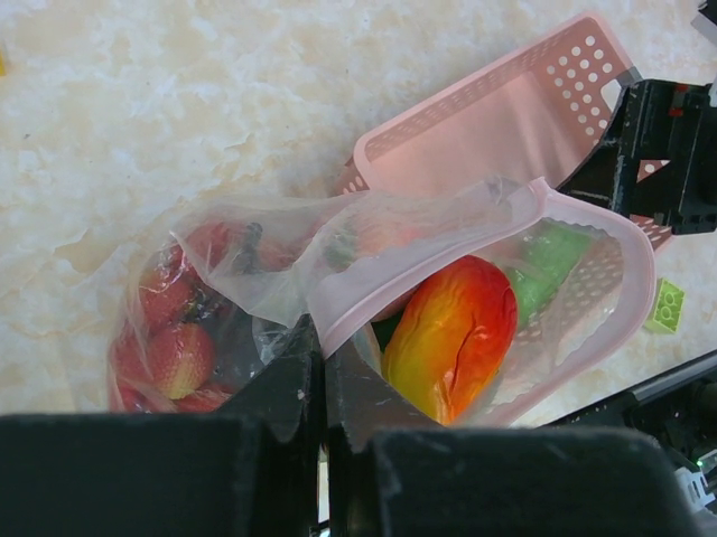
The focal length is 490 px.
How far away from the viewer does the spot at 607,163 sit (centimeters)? About 35.7 cm.
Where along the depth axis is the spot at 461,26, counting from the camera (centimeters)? About 49.9 cm.
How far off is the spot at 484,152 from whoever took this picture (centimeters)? About 47.9 cm.
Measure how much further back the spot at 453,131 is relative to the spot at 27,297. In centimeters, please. About 15.2 cm.
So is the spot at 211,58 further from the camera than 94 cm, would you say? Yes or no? No.
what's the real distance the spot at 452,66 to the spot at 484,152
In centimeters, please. About 9.3 cm.
